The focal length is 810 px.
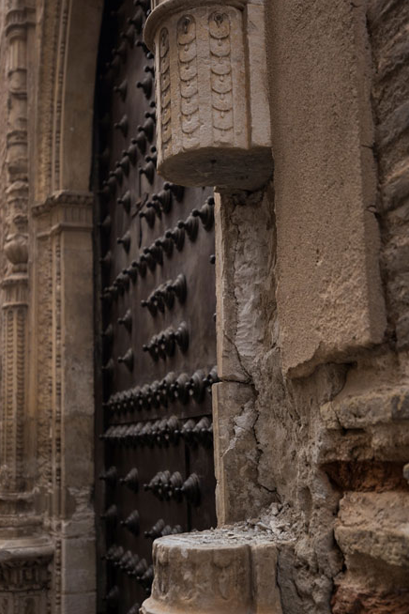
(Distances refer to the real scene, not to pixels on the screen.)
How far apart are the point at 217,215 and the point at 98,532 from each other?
2600 millimetres

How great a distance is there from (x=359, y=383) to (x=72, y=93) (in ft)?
10.9

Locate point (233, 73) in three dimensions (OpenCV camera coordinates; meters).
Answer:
(0.06, -0.46, 1.59)

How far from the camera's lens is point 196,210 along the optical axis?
2.79 meters

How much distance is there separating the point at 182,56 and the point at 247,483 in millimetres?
881

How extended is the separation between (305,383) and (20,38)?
3788 millimetres

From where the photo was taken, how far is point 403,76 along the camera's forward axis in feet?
4.09

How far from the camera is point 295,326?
1.49 m

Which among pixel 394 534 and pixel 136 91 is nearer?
pixel 394 534

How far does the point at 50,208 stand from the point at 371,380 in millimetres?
3302

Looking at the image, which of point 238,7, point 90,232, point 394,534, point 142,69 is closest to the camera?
point 394,534

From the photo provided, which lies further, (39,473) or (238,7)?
(39,473)

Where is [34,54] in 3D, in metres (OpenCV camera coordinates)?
(-0.96, -1.42, 4.64)

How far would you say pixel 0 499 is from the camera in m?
4.36

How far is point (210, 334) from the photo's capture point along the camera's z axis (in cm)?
270

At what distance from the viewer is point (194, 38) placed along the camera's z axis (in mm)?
1588

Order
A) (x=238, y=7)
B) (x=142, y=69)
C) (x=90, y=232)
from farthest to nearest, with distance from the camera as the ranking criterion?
(x=90, y=232) → (x=142, y=69) → (x=238, y=7)

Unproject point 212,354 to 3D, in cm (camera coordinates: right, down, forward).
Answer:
(3, 16, 268)

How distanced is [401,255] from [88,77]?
11.1 ft

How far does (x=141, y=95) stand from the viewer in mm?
3674

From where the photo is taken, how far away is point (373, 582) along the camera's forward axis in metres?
1.27

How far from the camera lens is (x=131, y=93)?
3.83 meters
